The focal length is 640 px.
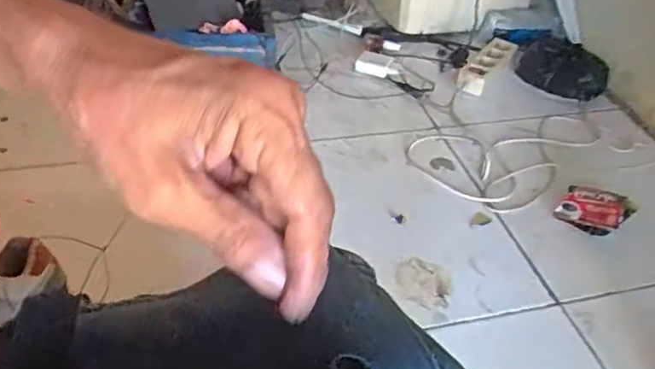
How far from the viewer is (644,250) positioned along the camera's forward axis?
3.007ft

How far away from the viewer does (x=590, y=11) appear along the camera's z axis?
120.8 cm

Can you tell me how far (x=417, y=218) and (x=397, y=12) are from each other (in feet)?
1.831

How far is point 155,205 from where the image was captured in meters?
0.211

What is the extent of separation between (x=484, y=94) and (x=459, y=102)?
5.2 cm

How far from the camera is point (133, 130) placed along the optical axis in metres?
0.207

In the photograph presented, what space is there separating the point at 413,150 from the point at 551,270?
28.3 centimetres

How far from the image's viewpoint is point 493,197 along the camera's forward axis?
97.3cm

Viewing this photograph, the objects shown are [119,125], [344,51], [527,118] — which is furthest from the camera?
[344,51]

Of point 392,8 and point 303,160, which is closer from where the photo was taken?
point 303,160

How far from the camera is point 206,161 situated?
22.2 centimetres

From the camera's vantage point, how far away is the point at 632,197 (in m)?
0.956

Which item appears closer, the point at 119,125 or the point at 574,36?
the point at 119,125

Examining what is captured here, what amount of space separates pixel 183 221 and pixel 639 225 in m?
0.882

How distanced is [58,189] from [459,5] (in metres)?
0.784

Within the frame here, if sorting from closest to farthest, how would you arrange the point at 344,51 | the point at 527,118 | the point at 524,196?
the point at 524,196 < the point at 527,118 < the point at 344,51

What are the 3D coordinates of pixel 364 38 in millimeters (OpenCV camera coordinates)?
(75, -293, 1289)

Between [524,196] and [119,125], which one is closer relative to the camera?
[119,125]

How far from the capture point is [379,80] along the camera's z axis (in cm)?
119.9

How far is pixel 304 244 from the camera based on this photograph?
0.217m

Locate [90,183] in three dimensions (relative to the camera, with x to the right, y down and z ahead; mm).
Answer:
(-360, -2, 972)

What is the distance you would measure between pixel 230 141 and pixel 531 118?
1.011 m

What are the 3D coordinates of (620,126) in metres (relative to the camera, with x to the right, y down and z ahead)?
(0.514, -0.101, 1.126)
